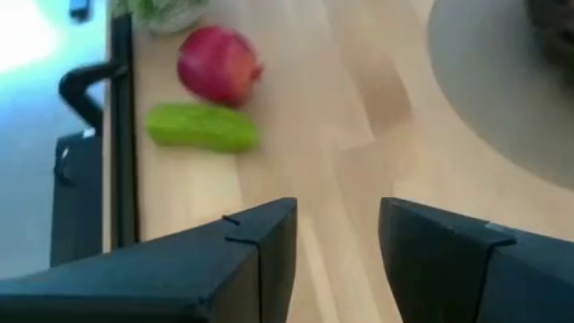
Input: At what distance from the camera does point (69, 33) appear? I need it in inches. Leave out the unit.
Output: 74.2
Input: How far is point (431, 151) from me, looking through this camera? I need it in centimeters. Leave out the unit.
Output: 40.2
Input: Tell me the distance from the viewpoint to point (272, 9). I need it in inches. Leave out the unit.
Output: 21.0
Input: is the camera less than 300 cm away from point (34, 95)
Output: yes
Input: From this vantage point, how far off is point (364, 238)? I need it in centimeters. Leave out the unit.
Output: 37.0
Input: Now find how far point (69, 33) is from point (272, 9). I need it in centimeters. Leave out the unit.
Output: 169.8
